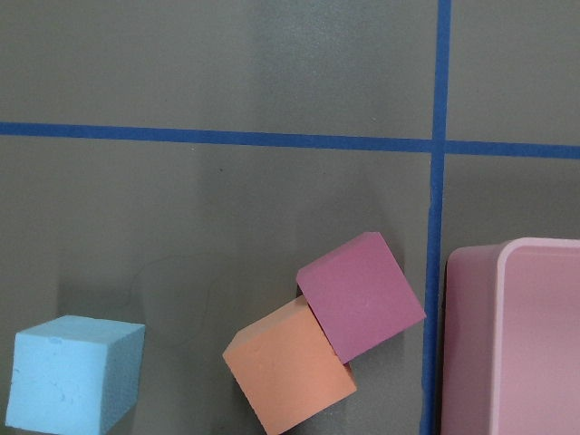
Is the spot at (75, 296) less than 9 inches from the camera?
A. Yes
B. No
B
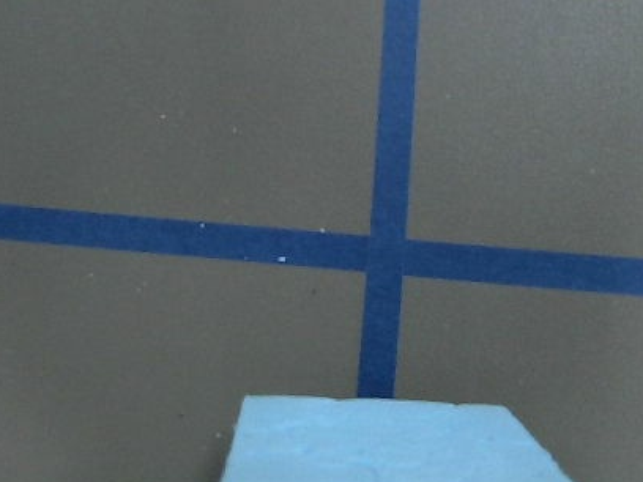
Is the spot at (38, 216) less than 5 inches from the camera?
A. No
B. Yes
A
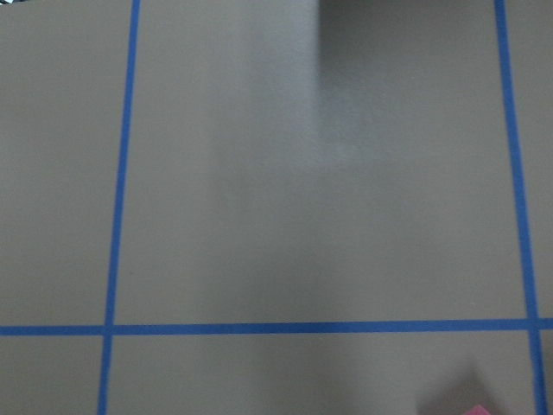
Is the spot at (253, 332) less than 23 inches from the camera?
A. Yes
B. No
A
